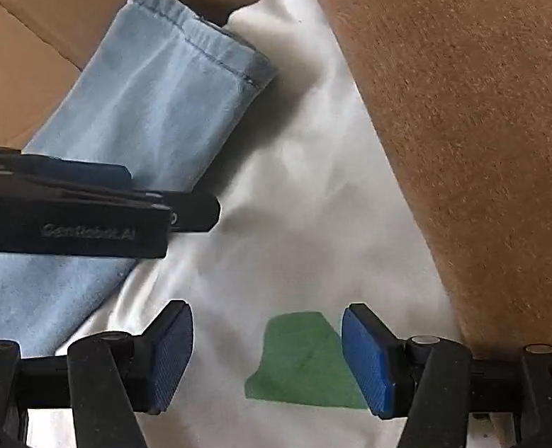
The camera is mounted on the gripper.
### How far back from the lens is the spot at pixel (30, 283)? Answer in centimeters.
30.6

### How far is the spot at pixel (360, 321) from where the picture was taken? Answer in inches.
4.6

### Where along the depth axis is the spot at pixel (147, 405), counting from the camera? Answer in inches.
3.5

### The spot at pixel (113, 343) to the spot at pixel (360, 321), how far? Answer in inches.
2.2

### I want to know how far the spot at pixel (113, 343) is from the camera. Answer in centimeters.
9.2

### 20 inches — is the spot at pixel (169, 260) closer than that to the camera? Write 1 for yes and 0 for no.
1

